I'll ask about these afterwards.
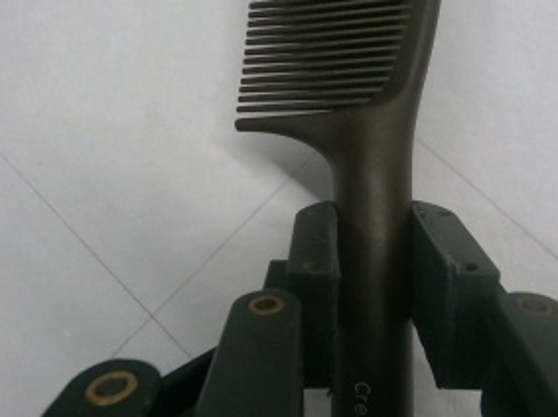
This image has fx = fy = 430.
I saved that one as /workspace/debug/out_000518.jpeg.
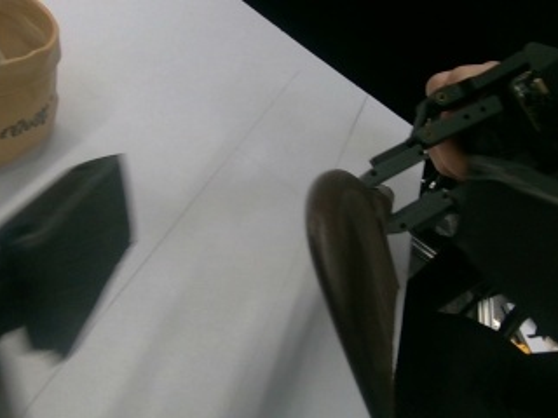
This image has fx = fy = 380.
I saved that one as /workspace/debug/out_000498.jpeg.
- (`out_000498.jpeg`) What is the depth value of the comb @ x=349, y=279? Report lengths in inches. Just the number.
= 3.1
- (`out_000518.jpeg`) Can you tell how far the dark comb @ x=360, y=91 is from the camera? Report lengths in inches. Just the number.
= 3.5
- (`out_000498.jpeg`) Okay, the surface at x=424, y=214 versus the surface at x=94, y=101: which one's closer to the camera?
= surface at x=424, y=214
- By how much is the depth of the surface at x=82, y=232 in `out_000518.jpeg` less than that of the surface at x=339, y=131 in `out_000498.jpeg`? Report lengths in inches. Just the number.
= 11.7
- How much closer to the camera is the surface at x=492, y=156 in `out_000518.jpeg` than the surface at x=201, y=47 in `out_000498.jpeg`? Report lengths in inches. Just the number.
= 10.7
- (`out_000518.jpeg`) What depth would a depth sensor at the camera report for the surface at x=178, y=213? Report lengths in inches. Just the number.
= 5.3
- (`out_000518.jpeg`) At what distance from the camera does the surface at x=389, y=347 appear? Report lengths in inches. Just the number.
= 3.2
